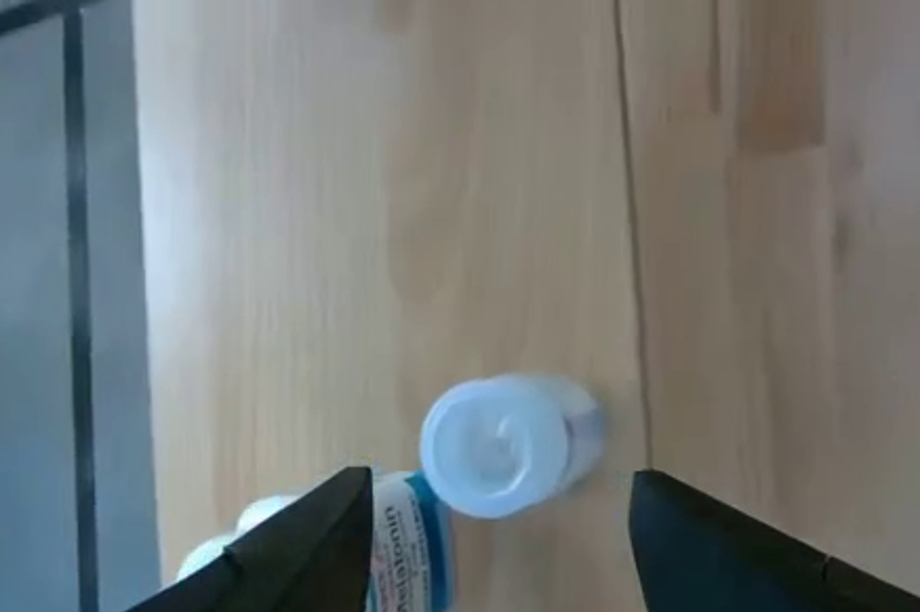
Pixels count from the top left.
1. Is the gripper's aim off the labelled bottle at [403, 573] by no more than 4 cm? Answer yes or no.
No.
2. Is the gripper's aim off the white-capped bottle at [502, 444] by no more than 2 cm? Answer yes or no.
Yes.
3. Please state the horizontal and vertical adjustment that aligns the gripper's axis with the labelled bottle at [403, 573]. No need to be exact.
Left by 2 cm, down by 5 cm.
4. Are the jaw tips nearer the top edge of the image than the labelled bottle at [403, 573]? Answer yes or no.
Yes.
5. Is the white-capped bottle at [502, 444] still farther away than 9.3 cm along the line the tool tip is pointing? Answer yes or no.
No.
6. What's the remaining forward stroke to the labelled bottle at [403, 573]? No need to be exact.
6 cm.
